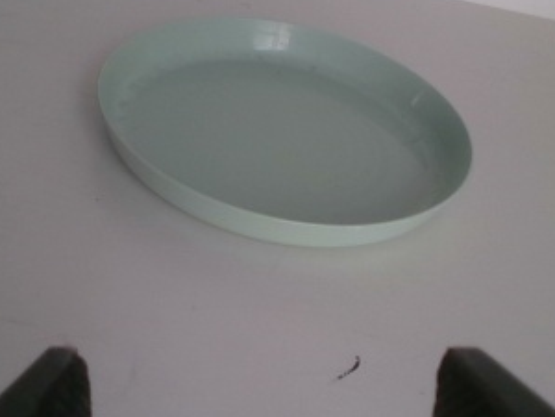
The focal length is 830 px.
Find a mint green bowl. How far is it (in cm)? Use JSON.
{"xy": [280, 130], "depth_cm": 42.5}
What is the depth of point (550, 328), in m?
0.337
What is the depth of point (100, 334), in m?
0.295
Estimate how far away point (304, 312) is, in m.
0.322
